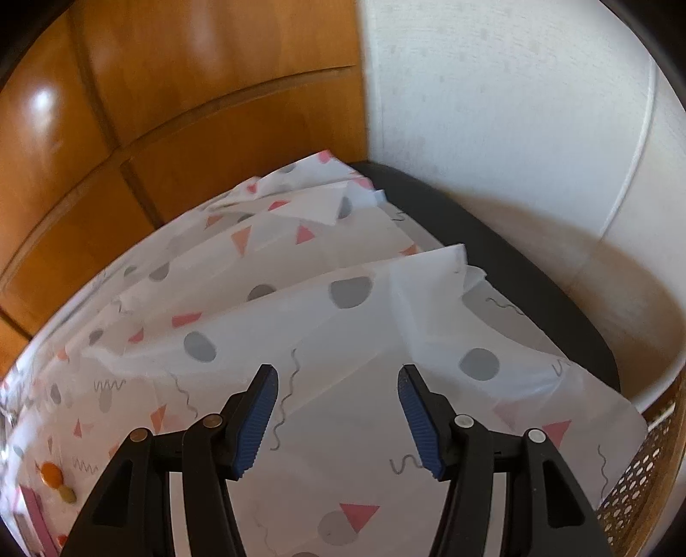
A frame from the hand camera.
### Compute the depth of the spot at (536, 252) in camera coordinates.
Roughly 10.5 in.

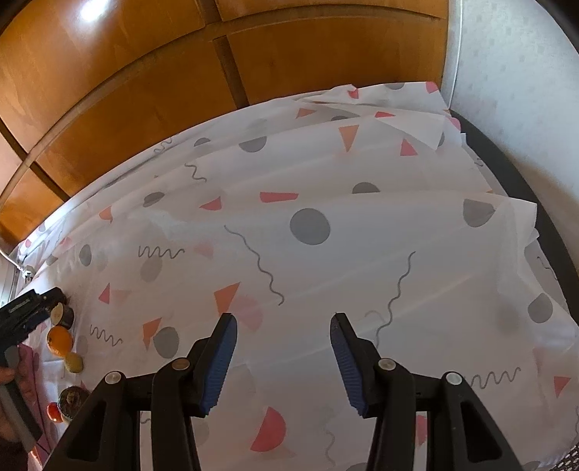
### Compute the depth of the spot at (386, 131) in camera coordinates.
Roughly 9.6 in.

